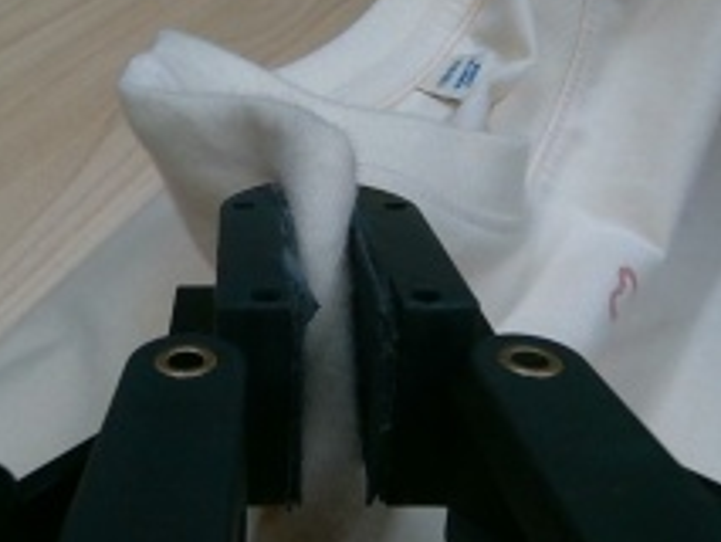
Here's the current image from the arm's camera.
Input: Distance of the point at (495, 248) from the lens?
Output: Roughly 16.7 cm.
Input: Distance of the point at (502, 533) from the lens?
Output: Roughly 7.5 cm.
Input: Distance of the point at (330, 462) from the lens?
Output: Roughly 10.4 cm.
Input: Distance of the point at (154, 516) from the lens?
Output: Roughly 5.6 cm.
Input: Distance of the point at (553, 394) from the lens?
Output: Roughly 7.4 cm.
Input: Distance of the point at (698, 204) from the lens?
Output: Roughly 24.8 cm.
